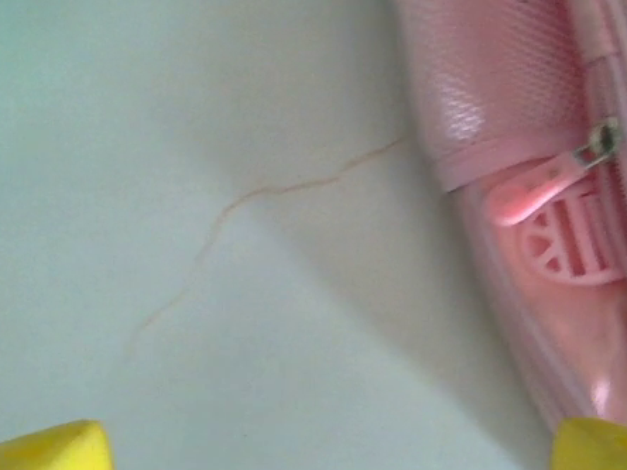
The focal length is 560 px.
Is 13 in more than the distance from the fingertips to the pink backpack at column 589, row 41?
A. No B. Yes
B.
